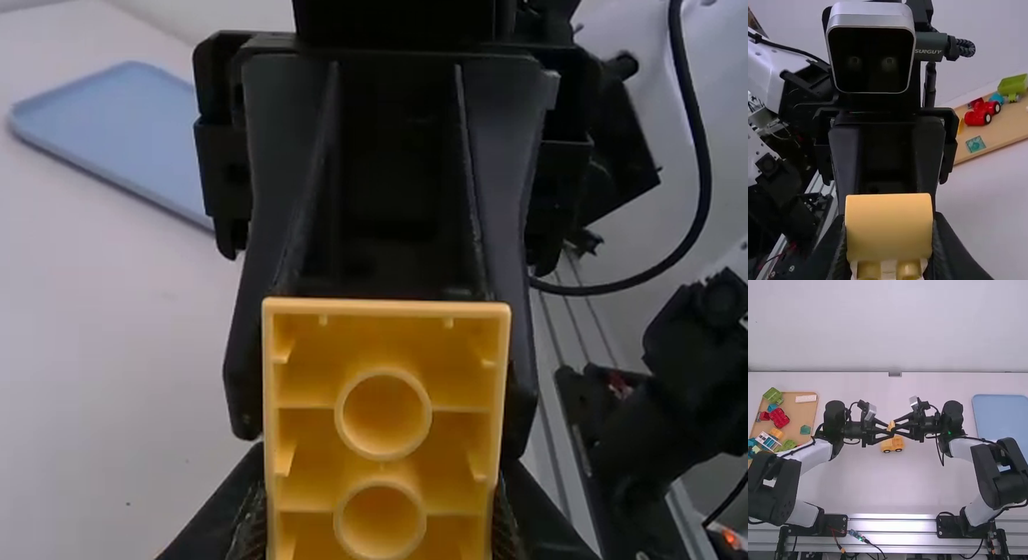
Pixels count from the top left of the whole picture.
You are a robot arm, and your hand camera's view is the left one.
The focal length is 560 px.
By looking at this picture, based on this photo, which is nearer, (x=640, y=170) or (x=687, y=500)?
(x=640, y=170)

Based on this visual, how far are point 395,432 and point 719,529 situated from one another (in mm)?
619

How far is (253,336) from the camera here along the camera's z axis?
83 millimetres

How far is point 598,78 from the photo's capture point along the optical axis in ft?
0.467

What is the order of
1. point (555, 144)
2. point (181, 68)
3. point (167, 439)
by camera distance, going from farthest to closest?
point (181, 68) → point (167, 439) → point (555, 144)

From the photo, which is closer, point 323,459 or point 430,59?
point 323,459

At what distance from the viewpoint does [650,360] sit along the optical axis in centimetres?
39.5

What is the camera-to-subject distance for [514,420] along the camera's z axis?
0.081 m

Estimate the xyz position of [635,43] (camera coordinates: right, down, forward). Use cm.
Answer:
(11.1, -10.1, 23.7)

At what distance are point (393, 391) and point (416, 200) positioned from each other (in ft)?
0.247

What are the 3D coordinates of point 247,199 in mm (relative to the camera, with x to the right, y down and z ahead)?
(-36, -23, 157)

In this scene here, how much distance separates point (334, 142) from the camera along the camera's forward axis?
0.111 m

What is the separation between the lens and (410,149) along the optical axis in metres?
0.136

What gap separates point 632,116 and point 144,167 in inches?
17.51

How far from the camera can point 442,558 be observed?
0.081m

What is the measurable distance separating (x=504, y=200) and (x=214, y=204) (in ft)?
0.302

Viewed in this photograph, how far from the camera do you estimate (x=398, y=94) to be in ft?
0.423

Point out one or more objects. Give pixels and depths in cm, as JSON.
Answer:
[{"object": "yellow block", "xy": [386, 458], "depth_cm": 7.6}]
